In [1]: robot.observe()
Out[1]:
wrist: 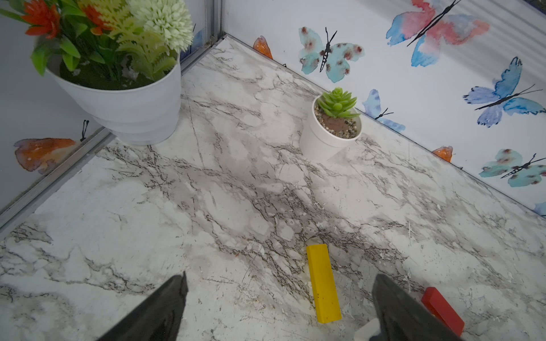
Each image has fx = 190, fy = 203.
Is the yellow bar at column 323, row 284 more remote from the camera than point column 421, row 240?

no

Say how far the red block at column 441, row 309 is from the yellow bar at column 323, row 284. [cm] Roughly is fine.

20 centimetres

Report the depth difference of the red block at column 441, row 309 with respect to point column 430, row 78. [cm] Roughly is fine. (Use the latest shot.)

-11 centimetres

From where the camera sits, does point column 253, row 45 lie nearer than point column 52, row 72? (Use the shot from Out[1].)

no

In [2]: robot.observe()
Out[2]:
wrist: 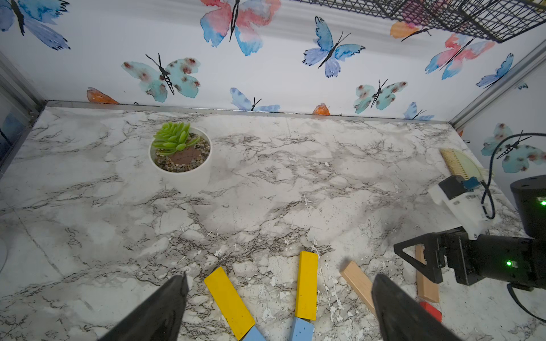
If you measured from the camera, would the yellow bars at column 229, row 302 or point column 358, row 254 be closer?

the yellow bars at column 229, row 302

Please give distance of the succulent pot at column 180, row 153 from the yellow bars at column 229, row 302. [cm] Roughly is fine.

22 centimetres

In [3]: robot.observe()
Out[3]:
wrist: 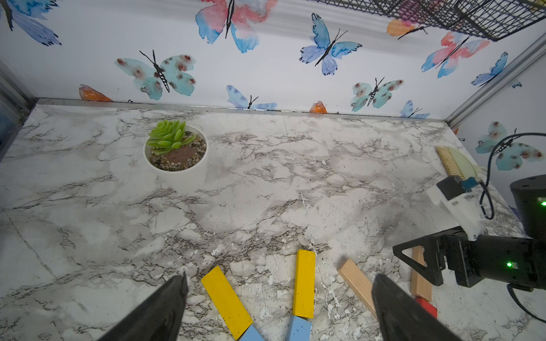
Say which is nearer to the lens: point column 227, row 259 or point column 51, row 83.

point column 227, row 259

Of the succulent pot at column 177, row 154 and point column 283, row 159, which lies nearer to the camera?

the succulent pot at column 177, row 154

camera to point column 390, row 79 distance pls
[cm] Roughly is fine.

52 centimetres

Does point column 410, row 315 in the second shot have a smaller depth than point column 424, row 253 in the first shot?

yes

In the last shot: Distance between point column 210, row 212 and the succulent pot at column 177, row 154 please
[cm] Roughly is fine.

11 centimetres

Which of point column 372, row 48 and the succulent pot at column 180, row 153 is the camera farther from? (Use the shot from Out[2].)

point column 372, row 48

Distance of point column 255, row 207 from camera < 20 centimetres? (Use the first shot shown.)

no

